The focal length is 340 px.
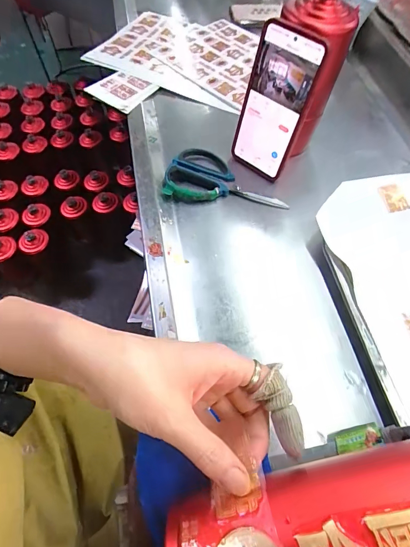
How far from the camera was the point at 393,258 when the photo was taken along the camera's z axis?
0.399m

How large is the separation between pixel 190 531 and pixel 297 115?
41.1 cm

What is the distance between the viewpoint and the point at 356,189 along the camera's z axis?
0.424 metres

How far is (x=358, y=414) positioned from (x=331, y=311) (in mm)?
108

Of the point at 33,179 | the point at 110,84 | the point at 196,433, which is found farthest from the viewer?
the point at 33,179

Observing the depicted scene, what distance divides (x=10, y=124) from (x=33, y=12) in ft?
1.594

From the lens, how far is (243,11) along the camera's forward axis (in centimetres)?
76.1

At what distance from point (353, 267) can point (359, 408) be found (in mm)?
152

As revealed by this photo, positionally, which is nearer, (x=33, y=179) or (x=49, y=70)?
(x=33, y=179)

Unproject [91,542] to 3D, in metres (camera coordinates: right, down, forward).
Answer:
(-0.113, 0.268, 0.340)

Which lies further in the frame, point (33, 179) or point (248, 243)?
point (33, 179)

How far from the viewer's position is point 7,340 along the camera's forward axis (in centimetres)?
23.6

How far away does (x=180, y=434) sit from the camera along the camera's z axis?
196mm

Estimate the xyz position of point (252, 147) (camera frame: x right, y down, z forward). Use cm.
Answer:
(6.5, -17.2, 46.6)

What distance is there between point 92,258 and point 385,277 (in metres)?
0.927

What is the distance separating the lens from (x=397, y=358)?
1.142ft

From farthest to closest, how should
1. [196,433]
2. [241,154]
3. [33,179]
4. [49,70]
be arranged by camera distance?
1. [49,70]
2. [33,179]
3. [241,154]
4. [196,433]

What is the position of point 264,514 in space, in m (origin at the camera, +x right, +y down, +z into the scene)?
(0.033, 0.133, 0.188)

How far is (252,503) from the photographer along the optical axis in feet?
0.643

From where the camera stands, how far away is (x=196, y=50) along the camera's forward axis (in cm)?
63.5

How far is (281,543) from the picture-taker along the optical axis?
17.8cm

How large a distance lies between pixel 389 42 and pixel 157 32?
42.2 cm
